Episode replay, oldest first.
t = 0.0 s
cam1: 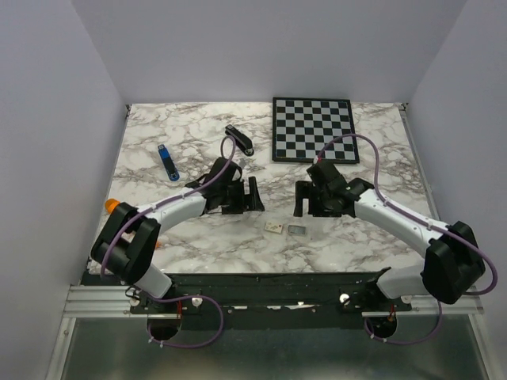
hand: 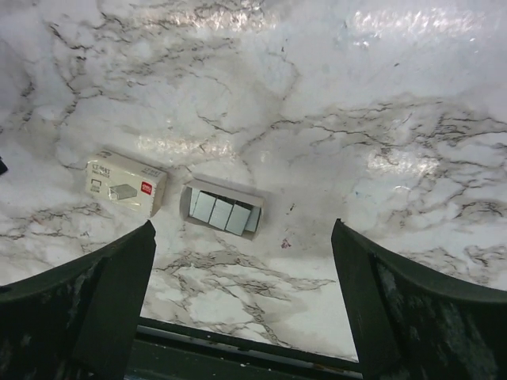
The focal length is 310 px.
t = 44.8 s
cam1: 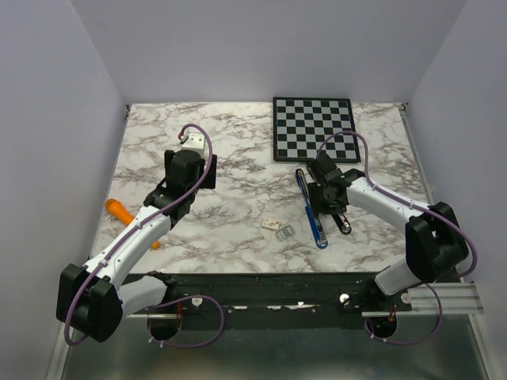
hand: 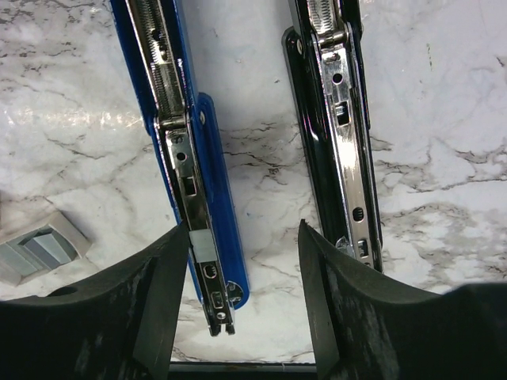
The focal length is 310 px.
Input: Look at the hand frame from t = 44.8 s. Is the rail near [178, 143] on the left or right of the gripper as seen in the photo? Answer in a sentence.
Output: Relative to the gripper, the rail near [178, 143] is on the left.
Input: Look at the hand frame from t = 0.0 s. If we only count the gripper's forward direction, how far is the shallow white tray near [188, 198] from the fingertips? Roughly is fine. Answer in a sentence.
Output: The shallow white tray near [188, 198] lies ahead of the gripper tips, along the gripper axis, by 0.06 m.
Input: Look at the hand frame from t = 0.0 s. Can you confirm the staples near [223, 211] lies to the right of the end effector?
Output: No.
